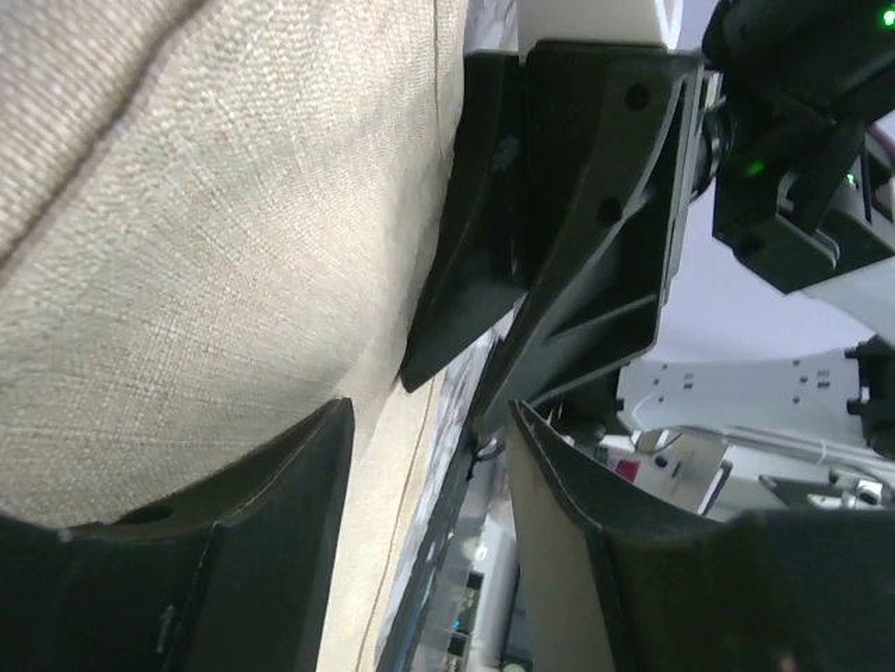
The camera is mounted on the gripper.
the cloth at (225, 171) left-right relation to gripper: left
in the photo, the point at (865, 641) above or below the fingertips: below
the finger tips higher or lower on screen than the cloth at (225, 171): lower
